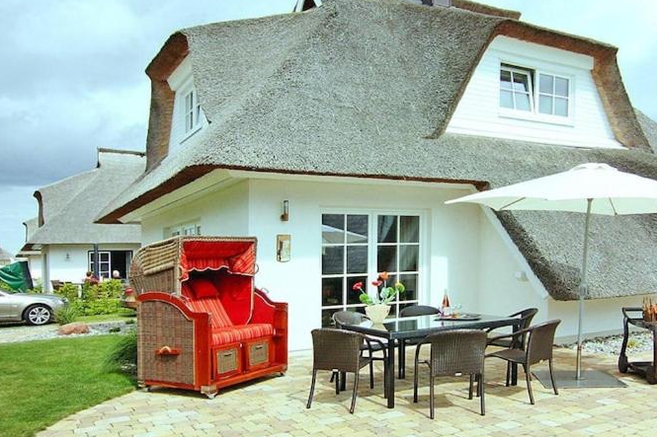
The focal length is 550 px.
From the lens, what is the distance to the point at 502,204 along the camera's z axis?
7607 millimetres

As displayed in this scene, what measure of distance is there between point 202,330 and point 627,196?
514 cm

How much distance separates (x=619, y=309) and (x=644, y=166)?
3.17m

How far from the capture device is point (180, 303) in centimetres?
666

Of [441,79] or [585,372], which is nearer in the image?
[585,372]

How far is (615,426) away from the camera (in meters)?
5.13

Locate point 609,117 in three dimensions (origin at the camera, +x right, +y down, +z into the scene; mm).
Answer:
(6621, -2378, 12328)

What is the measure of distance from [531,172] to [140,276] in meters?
6.89

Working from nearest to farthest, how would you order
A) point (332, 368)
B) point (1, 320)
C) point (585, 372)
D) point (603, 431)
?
point (603, 431)
point (332, 368)
point (585, 372)
point (1, 320)

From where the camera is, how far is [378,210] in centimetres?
949

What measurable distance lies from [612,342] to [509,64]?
5970mm

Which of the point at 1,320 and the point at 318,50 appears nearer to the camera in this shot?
the point at 318,50

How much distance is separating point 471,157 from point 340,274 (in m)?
3.16

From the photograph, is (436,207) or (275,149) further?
(436,207)

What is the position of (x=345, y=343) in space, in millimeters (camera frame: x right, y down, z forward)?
(186, 1292, 5756)

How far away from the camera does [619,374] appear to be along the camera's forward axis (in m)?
7.23

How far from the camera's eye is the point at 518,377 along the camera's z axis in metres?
7.32

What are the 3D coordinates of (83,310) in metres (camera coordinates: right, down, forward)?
(-8.58, 3.22, 20.56)

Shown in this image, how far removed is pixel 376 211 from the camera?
9.49m

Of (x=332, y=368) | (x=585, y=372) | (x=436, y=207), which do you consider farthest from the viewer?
(x=436, y=207)

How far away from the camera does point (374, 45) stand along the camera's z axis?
36.0 feet

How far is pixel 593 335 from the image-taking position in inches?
382

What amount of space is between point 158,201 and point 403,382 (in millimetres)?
8423
